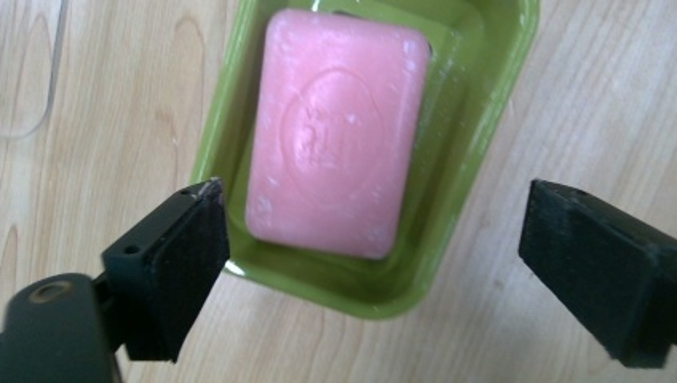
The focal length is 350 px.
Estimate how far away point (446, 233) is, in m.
0.12
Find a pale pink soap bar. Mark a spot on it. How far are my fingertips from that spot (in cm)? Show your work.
Where the fingertips would meet: at (368, 214), depth ≈ 11.4 cm
Pale pink soap bar: at (347, 63), depth ≈ 10.2 cm
Ahead = object depth - fingertip depth = 10.2 - 11.4 = -1.2 cm
Right of the fingertips ≈ -0.7 cm
Down from the fingertips ≈ -4.5 cm
Distance = √(ahead² + right² + down²) = √((-1.2)² + (-0.7)² + (-4.5)²) = 4.7 cm
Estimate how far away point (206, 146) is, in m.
0.12
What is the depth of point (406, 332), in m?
0.16
